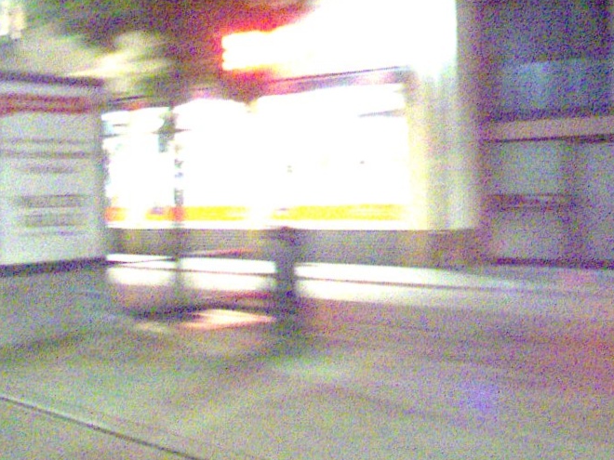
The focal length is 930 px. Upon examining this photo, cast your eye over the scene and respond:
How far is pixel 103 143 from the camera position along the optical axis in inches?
392

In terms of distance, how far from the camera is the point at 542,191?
1504cm

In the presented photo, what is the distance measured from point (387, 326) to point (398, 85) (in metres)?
6.40

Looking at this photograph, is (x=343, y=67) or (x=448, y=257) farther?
(x=343, y=67)

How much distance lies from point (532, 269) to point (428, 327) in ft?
19.0

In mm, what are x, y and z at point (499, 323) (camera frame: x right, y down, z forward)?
(2084, 987, 9864)

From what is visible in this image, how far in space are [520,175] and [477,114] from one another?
1270mm

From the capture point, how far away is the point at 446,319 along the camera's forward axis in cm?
1055

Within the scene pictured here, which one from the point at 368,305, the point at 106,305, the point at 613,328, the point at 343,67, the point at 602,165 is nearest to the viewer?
the point at 106,305

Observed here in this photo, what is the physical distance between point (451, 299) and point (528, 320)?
7.34ft

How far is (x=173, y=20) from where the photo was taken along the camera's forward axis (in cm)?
933

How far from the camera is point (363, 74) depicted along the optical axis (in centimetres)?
1617

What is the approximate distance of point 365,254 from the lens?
653 inches

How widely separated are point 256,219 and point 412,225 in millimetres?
3722

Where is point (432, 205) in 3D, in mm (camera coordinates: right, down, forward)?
(2134, -393, 15567)

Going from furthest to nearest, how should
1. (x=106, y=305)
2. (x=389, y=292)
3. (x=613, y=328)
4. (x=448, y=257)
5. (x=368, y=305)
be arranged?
1. (x=448, y=257)
2. (x=389, y=292)
3. (x=368, y=305)
4. (x=613, y=328)
5. (x=106, y=305)

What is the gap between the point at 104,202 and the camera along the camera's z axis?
999 centimetres

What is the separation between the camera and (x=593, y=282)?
13294mm

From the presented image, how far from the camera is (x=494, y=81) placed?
15668mm

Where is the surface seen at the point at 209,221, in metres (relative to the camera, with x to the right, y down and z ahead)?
(-1.92, -0.18, 19.41)

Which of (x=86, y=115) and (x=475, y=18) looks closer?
(x=86, y=115)

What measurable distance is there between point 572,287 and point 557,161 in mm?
2798
